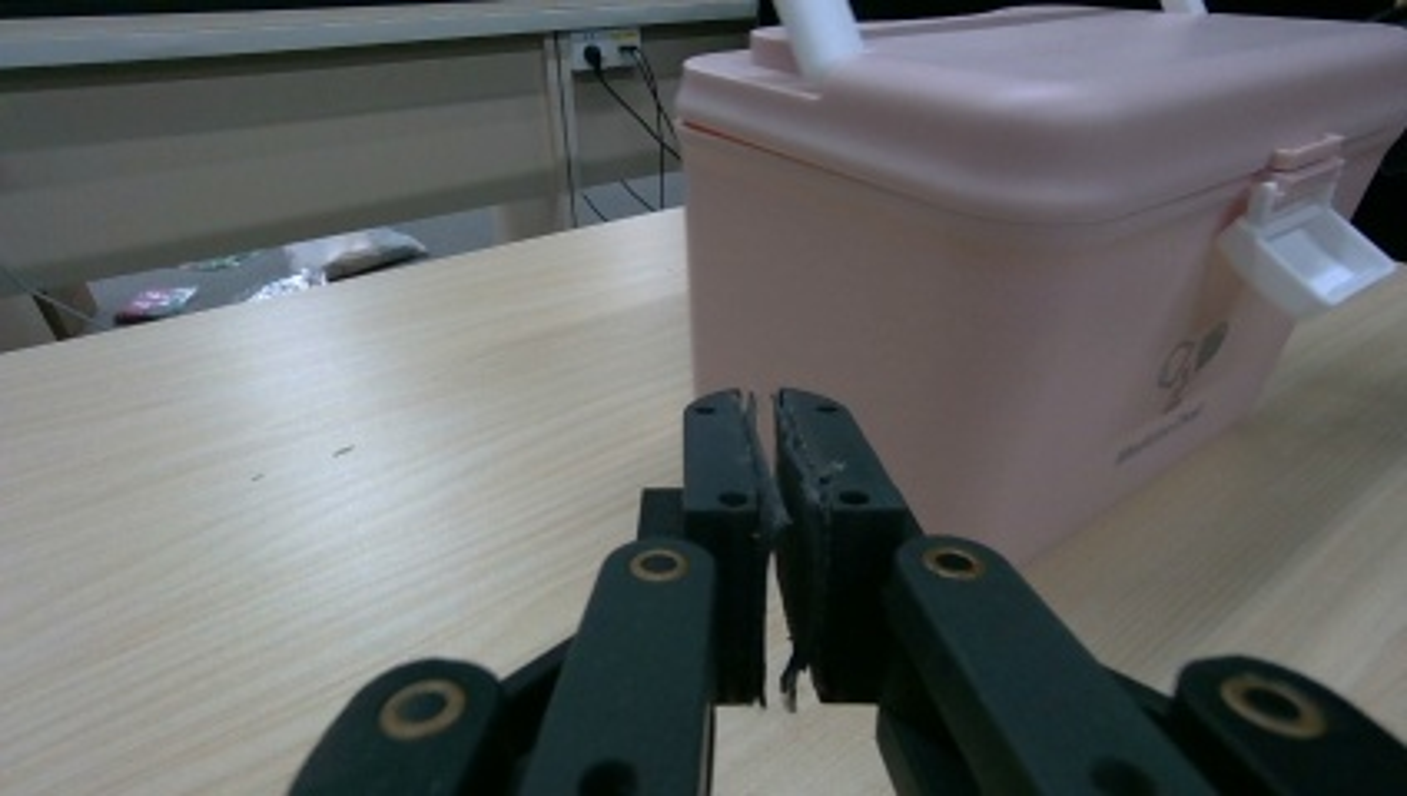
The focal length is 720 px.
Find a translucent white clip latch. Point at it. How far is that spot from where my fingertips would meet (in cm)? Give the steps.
Where the fingertips would meet: pixel (763, 445), depth ≈ 11.4 cm
Translucent white clip latch: pixel (1295, 250), depth ≈ 21.0 cm
Ahead = object depth − fingertip depth = 21.0 − 11.4 = 9.6 cm
Right of the fingertips ≈ 16.5 cm
Down from the fingertips ≈ -5.1 cm
Straight-line distance = √(ahead² + right² + down²) = √(9.6² + 16.5² + (-5.1)²) = 19.8 cm
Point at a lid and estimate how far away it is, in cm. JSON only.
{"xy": [1023, 114], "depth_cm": 15.2}
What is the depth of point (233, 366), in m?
0.37
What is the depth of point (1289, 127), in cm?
19.7
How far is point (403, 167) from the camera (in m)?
1.40
